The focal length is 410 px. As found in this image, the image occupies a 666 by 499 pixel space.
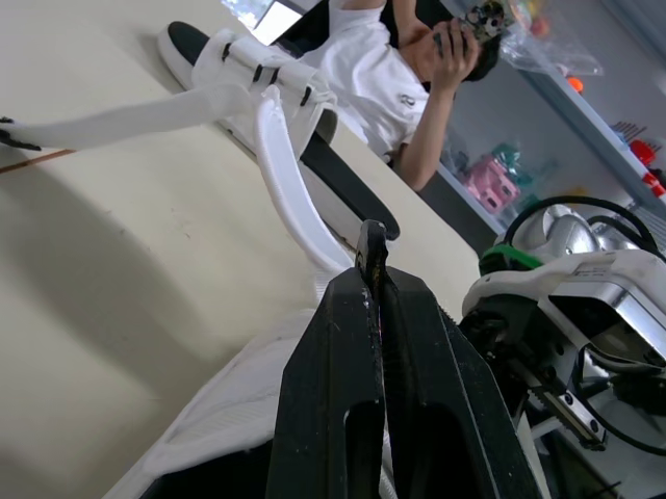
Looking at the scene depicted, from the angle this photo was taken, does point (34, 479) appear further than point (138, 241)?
No

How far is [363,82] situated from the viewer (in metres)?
1.016

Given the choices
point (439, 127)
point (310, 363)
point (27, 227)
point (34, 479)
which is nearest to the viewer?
point (310, 363)

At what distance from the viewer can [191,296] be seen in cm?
18.5

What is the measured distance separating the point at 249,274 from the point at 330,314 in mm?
155

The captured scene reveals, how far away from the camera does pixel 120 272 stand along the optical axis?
0.550ft

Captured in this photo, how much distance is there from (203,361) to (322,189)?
189 mm

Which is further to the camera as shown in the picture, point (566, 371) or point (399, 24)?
point (399, 24)

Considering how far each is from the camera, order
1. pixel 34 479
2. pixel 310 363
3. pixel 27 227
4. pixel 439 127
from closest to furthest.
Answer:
pixel 310 363
pixel 34 479
pixel 27 227
pixel 439 127

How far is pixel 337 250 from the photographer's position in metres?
0.143

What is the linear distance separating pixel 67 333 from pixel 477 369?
5.25 inches

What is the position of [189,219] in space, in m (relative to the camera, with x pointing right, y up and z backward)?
(-0.075, 0.016, -0.215)

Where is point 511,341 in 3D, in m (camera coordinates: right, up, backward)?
(0.084, -0.043, -0.192)

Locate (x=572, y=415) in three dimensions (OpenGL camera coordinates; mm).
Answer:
(113, -78, -190)

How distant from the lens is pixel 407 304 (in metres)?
0.074

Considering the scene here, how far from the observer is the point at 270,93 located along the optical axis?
145mm

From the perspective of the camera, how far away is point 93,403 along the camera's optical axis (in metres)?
0.127

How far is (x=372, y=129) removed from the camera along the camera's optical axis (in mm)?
1045

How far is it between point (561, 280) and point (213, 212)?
0.183 m

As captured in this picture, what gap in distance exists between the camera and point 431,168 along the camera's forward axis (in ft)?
3.391

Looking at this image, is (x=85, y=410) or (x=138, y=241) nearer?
(x=85, y=410)

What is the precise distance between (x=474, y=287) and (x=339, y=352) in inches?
7.61

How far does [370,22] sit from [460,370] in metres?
1.156
